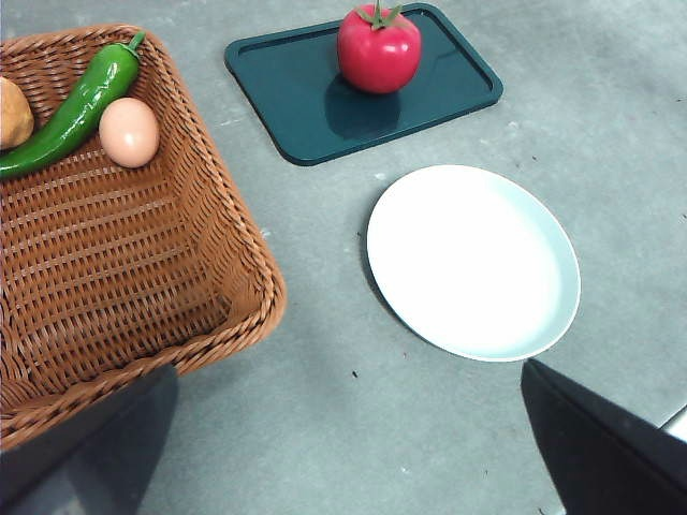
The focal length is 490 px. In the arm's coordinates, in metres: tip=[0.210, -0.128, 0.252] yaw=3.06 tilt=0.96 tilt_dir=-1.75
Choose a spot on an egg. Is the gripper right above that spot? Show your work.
Egg: at (129, 131)
Going straight down, the gripper lands at: (302, 504)
Gap right in the image ≈ -0.148 m
Gap up in the image ≈ 0.243 m
Image right, in the arm's axes = (cos(yaw), sin(yaw)) = (cos(3.06), sin(3.06)) = (-0.997, 0.082)
Image up, in the arm's axes = (-sin(yaw), cos(yaw)) = (-0.082, -0.997)
Move = gap right · image right + gap up · image up = -0.148 · (-0.997, 0.082) + 0.243 · (-0.082, -0.997) = (0.128, -0.254) m
Target = tip + move = (0.210, -0.128) + (0.128, -0.254) = (0.338, -0.382) m
Length of the move = √(0.128² + (-0.254)²) = 0.284 m
Lined up (within 0.02 m)? 0.284 ≥ 0.02, so no
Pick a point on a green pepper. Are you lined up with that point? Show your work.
Green pepper: at (74, 106)
Going straight down, the gripper lands at: (302, 504)
Gap right in the image ≈ -0.193 m
Gap up in the image ≈ 0.262 m
Image right, in the arm's axes = (cos(yaw), sin(yaw)) = (cos(3.06), sin(3.06)) = (-0.997, 0.082)
Image up, in the arm's axes = (-sin(yaw), cos(yaw)) = (-0.082, -0.997)
Move = gap right · image right + gap up · image up = -0.193 · (-0.997, 0.082) + 0.262 · (-0.082, -0.997) = (0.171, -0.277) m
Target = tip + move = (0.210, -0.128) + (0.171, -0.277) = (0.381, -0.405) m
Length of the move = √(0.171² + (-0.277)²) = 0.326 m
Lined up (within 0.02 m)? 0.326 ≥ 0.02, so no
